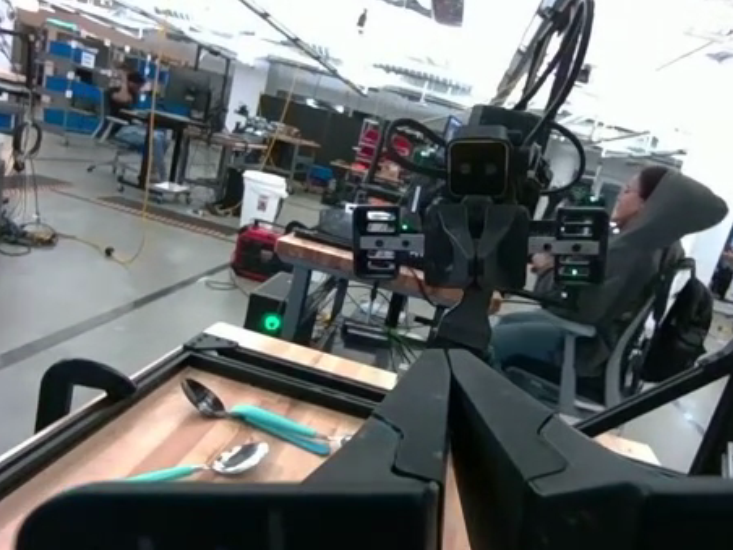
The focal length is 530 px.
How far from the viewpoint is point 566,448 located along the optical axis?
0.207 feet

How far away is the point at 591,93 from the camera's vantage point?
4742 mm

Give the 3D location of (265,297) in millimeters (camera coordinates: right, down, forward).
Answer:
(-437, 100, 2319)

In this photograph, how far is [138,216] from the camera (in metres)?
5.19

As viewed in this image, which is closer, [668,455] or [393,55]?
[668,455]

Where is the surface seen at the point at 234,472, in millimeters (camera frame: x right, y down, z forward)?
(-136, 205, 549)

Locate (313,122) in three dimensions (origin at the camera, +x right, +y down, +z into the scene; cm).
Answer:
(-51.2, -150.1, 524.6)

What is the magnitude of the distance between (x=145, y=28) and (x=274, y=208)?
7.439ft

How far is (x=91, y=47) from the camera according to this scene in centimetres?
523.0

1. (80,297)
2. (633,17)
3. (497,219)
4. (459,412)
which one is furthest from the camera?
(633,17)

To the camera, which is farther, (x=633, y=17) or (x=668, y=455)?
(x=633, y=17)

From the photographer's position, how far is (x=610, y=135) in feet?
15.78

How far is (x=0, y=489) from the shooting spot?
0.46m

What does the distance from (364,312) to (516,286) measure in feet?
8.77

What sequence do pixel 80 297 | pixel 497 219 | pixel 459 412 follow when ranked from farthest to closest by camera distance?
pixel 80 297 → pixel 497 219 → pixel 459 412

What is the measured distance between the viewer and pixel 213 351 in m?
0.78

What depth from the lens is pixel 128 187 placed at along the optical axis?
562.3 cm

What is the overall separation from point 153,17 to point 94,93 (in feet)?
3.13

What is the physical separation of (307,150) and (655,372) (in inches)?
161.88

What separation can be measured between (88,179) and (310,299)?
176.15 inches

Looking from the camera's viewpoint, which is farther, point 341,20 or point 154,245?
point 341,20

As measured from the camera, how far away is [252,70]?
5.35m

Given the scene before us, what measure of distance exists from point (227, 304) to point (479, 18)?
347.2cm
